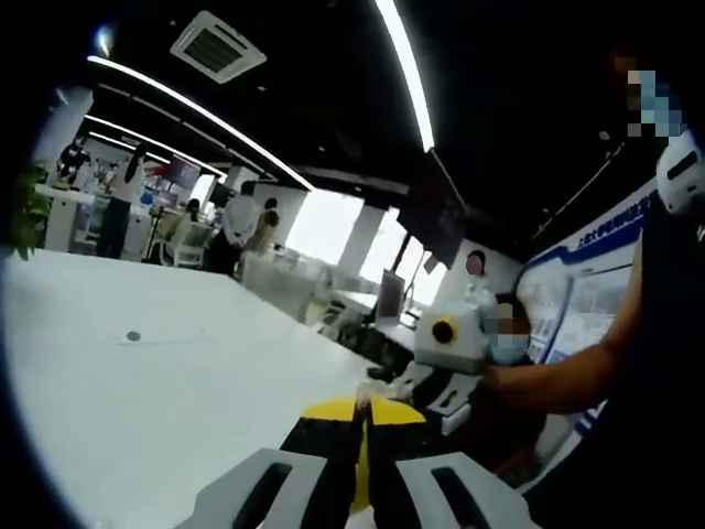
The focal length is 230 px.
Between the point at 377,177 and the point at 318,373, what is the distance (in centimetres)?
378.1

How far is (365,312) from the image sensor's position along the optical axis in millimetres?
2055

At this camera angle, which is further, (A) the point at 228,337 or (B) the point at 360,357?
(B) the point at 360,357

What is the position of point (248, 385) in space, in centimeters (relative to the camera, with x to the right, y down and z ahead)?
(-23.7, 20.5, 40.7)

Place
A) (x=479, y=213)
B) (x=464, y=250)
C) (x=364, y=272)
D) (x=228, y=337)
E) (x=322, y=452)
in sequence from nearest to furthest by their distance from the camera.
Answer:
(x=322, y=452), (x=228, y=337), (x=479, y=213), (x=464, y=250), (x=364, y=272)

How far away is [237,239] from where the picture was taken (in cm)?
222.1

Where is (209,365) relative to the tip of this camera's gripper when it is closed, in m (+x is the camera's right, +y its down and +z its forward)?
(-0.324, 0.119, 0.271)

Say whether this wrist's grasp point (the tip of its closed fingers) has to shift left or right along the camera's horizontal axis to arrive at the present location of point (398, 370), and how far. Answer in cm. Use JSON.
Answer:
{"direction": "right", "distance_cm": 12.2}

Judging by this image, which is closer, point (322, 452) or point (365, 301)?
point (322, 452)

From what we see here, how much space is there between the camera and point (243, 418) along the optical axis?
0.31 metres

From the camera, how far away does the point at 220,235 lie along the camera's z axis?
88.90 inches

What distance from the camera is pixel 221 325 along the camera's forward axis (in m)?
0.58

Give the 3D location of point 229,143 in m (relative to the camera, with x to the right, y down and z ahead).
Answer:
(-2.727, -2.869, 3.511)

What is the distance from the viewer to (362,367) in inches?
29.40

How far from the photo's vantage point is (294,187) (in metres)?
4.96

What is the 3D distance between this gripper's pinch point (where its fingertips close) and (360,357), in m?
0.73

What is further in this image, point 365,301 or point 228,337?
point 365,301

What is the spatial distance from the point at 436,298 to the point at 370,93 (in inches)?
126.75

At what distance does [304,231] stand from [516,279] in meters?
4.26

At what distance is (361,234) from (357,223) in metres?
0.26

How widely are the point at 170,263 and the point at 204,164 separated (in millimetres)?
4492

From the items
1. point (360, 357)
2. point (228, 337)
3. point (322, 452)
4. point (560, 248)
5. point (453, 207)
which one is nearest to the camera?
point (322, 452)

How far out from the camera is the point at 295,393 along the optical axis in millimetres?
457

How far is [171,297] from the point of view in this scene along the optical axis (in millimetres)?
560

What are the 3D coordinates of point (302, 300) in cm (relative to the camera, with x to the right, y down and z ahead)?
(-31.4, 7.7, 116.1)

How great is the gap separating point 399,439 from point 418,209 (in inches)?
33.24

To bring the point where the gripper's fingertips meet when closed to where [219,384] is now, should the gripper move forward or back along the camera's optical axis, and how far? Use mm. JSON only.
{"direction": "forward", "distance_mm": 236}
